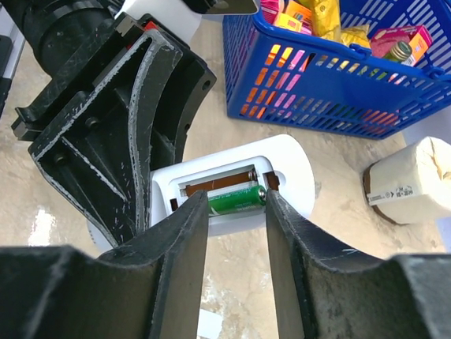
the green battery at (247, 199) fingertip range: 7 millimetres
